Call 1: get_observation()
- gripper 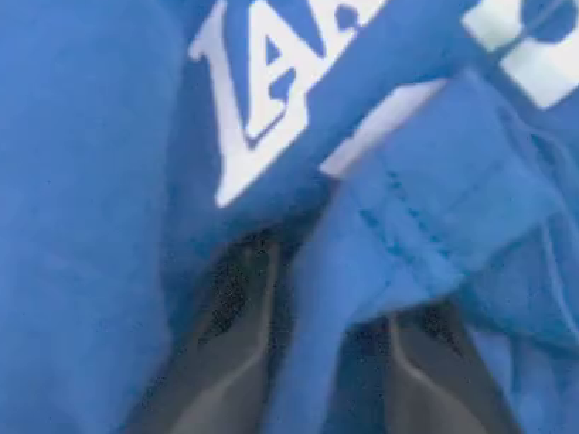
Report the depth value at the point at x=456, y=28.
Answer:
Approx. 9.1 cm.
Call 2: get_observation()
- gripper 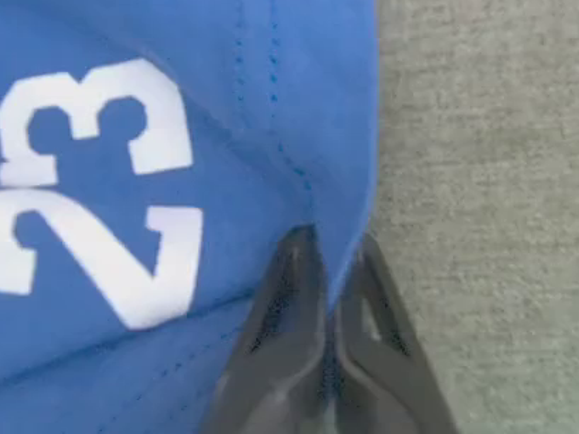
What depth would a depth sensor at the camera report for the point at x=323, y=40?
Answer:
Approx. 9.4 cm.
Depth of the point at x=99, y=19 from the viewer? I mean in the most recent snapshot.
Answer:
Approx. 10.0 cm.
